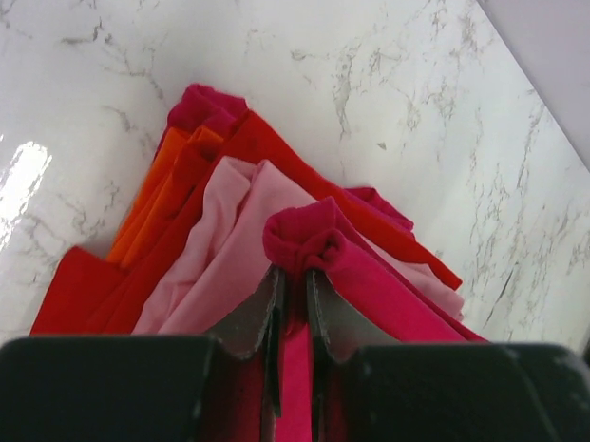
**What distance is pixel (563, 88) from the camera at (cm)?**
40.7 centimetres or so.

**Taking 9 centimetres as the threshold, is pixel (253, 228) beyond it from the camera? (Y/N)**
Y

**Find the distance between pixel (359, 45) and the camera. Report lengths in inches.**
Approximately 11.8 inches.

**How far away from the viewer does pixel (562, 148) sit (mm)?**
Close to 483 millimetres.

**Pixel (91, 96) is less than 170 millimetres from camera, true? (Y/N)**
N

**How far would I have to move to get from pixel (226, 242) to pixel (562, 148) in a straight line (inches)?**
It comes to 19.6 inches.

